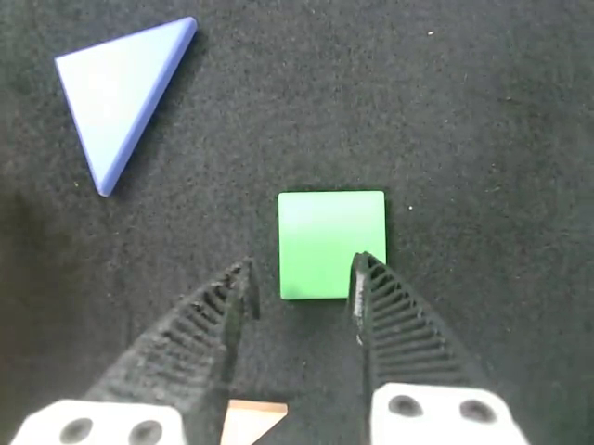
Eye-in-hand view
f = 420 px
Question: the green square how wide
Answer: Approx. 35 mm

